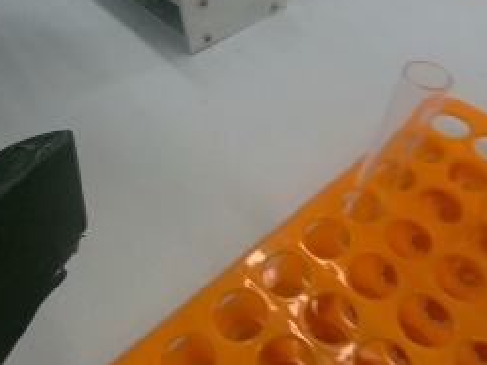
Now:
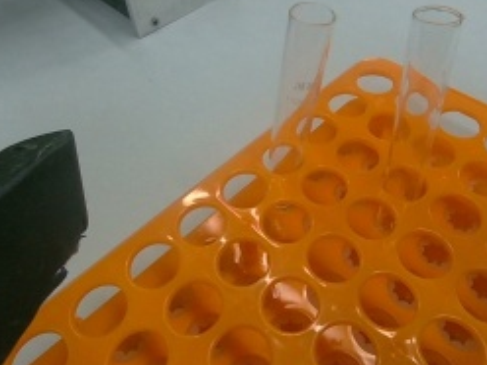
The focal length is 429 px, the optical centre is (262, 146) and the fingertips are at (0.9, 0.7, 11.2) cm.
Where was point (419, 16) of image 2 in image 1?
out of view
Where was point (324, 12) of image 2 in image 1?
[440, 74]
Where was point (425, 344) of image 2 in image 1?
out of view
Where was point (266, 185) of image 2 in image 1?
[347, 233]
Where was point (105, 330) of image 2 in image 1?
out of view
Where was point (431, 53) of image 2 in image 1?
out of view
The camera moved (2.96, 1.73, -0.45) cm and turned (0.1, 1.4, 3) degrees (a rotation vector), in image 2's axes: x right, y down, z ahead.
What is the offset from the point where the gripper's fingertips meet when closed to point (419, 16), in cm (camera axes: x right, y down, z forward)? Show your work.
Same point in image 1: out of view, so can't triangulate
Depth ≈ 12.8 cm
Right of the camera = (x − centre x) × depth / focal length = (419 − 262) × 12.8 / 429 = 4.7 cm
Down from the camera = (y − centre y) × depth / focal length = (16 − 146) × 12.8 / 429 = -3.9 cm
From the fingertips = (right, down, depth) − fingertips = (4.7, -3.9, 12.8) − (0.9, 0.7, 11.2) = (3.8, -4.6, 1.6) cm
Between the fingers? no
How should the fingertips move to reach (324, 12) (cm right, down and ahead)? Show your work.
Same point in image 1: (440, 74)
Lens distortion: small
With the camera's turn undone = (440, 74) rotated by (-0.1, -1.4, -3) degrees = (424, 67)
Disparity in x = 424 − 324 = 100 px
Pixels from centre = 424 − 262 = 162 px
Depth = (focal length × move right − pixels from centre × move ahead) / disparity = (429 × 2.96 − 162 × (-0.45)) / 100 = (1269.84 − (-72.9)) / 100 = 1342.74 / 100 = 13.4 cm
Right of the camera = (x − centre x) × depth / focal length = (324 − 262) × 13.4 / 429 = 1.9 cm
Down from the camera = (y − centre y) × depth / focal length = (12 − 146) × 13.4 / 429 = -4.2 cm
From the fingertips = (right, down, depth) − fingertips = (1.9, -4.2, 13.4) − (0.9, 0.7, 11.2) = (1.0, -4.9, 2.2) cm
Between the fingers? no
